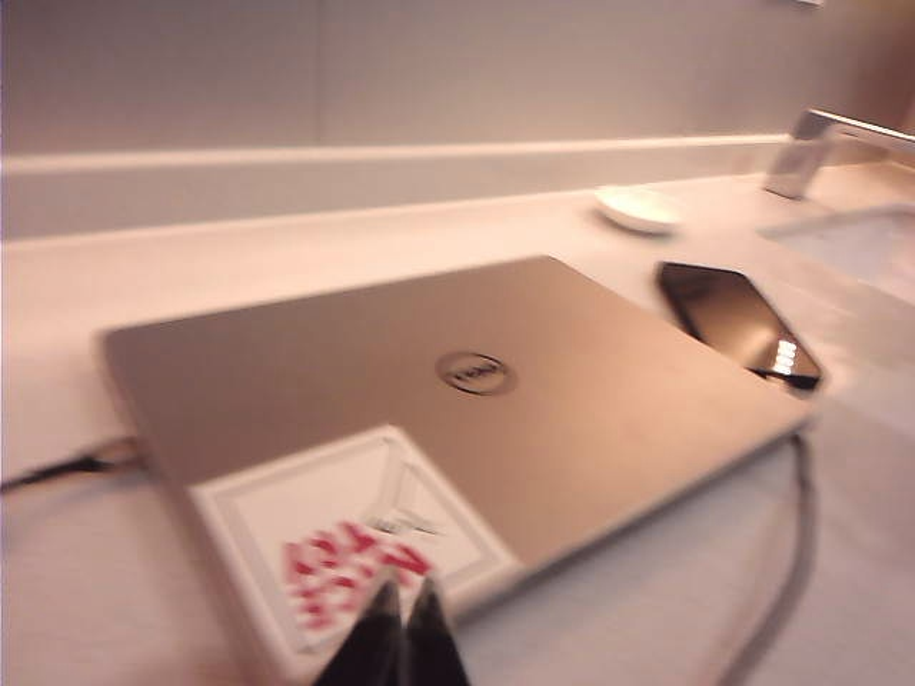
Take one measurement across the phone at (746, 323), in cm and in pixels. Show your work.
True size ≈ 15.0 cm
Endpoints: (658, 270), (820, 367)
Size in pixels = √((820 − 658)² + (367 − 270)²) = 189 px
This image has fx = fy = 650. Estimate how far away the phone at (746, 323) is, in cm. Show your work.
Distance from the camera = focal length × true size ÷ size in pixels = 650 × 15.0 ÷ 189 = 51.6 cm
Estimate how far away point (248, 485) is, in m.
0.259
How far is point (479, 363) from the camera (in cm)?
36.1
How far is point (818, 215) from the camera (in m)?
0.821
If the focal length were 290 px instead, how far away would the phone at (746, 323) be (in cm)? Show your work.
Distance from the camera = focal length × true size ÷ size in pixels = 290 × 15.0 ÷ 189 = 23.0 cm
